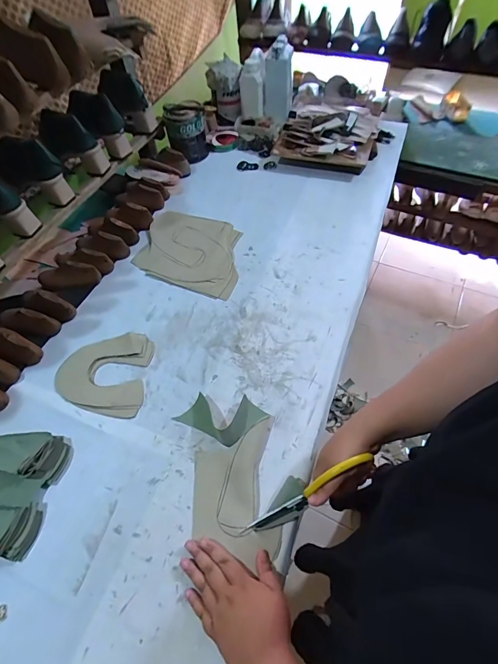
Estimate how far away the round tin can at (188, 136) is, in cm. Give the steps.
Edge pixels: (189, 101), (189, 163)
Actual size: about 17.5 cm
Size in the image = 163 - 101 = 62 px
Focal length: about 350 px
Depth = focal length * actual size / size in the image = 350 * 17.5 / 62 = 98.8 cm
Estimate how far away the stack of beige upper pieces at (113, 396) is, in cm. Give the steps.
Edge pixels: (54, 384), (143, 384)
Actual size: about 16.9 cm
Size in the image = 143 - 54 = 89 px
Depth = focal length * actual size / size in the image = 350 * 16.9 / 89 = 66.5 cm
